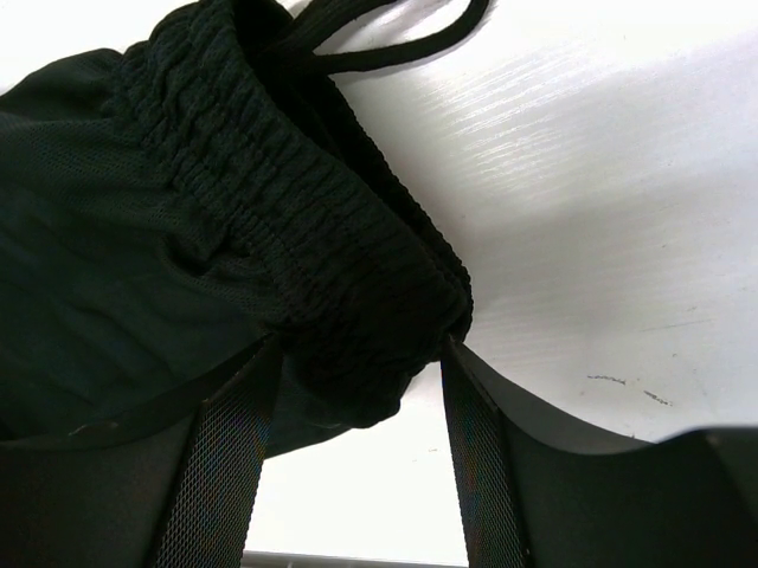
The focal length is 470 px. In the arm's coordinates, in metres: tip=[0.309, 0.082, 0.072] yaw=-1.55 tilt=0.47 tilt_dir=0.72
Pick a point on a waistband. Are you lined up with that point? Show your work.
Waistband: pixel (345, 272)
Spot straight below the gripper: (359, 342)
Error right in the image ≈ -0.004 m
Error up in the image ≈ 0.024 m
Image right, in the arm's axes = (cos(yaw), sin(yaw)) = (cos(-1.55), sin(-1.55)) = (0.021, -1.000)
Image up, in the arm's axes = (-sin(yaw), cos(yaw)) = (1.000, 0.021)
Move = error right × image right + error up × image up = -0.004 × (0.021, -1.000) + 0.024 × (1.000, 0.021) = (0.024, 0.005) m
Target = tip + move = (0.309, 0.082) + (0.024, 0.005) = (0.333, 0.087) m
Length of the move = √(0.024² + 0.005²) = 0.025 m
Lined up (within 0.02 m)? 0.025 ≥ 0.02, so no
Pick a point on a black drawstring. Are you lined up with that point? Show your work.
Black drawstring: pixel (405, 53)
Spot straight below the gripper: (359, 342)
Error right in the image ≈ -0.003 m
Error up in the image ≈ 0.081 m
Image right, in the arm's axes = (cos(yaw), sin(yaw)) = (cos(-1.55), sin(-1.55)) = (0.021, -1.000)
Image up, in the arm's axes = (-sin(yaw), cos(yaw)) = (1.000, 0.021)
Move = error right × image right + error up × image up = -0.003 × (0.021, -1.000) + 0.081 × (1.000, 0.021) = (0.081, 0.005) m
Target = tip + move = (0.309, 0.082) + (0.081, 0.005) = (0.390, 0.087) m
Length of the move = √(0.081² + 0.005²) = 0.081 m
Lined up (within 0.02 m)? 0.081 ≥ 0.02, so no
